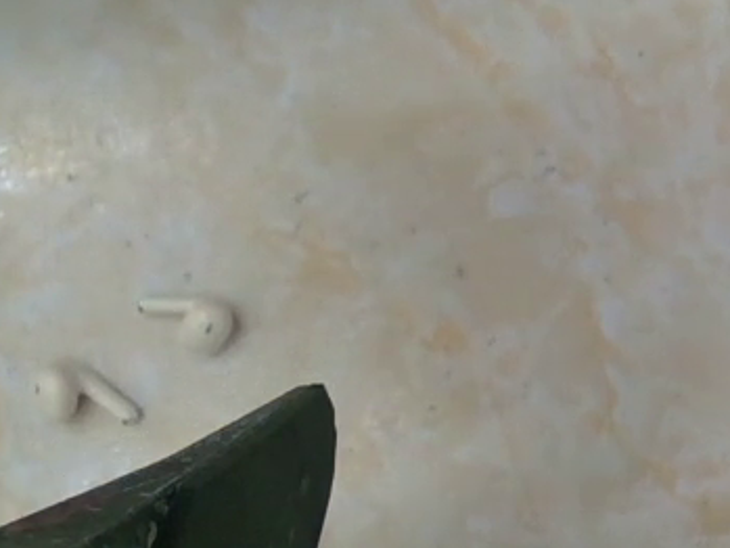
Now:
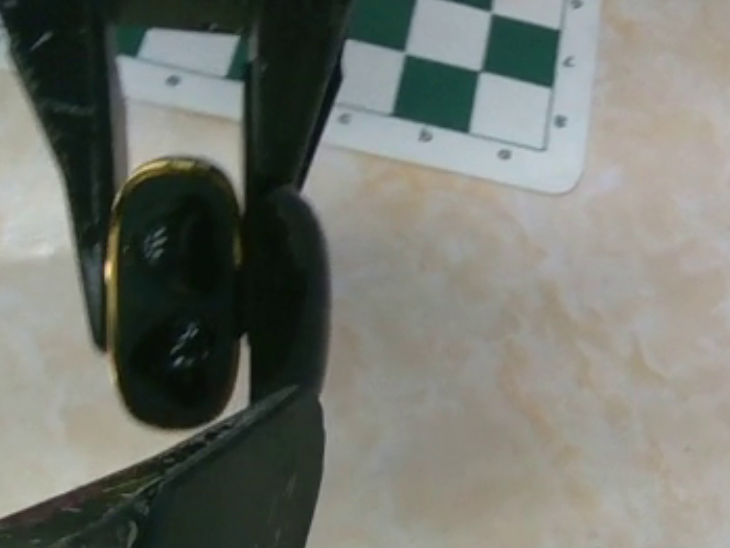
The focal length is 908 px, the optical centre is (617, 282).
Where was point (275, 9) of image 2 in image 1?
moved
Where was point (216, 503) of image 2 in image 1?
on the gripper
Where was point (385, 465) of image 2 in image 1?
[295, 104]
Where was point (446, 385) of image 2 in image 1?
[352, 14]
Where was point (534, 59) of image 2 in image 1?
out of view
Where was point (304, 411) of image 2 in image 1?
on the gripper
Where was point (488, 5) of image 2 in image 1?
out of view
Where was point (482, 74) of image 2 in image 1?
out of view
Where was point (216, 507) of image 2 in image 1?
on the gripper
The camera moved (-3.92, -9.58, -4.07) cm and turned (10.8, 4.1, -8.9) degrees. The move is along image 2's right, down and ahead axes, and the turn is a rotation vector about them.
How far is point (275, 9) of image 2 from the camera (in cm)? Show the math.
Same point in image 1: it moved, so can't triangulate
Depth by eye ≈ 16.7 cm
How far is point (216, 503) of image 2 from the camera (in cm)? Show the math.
Same point in image 1: it moves with the camera, so can't triangulate
Depth by eye ≈ 10.7 cm
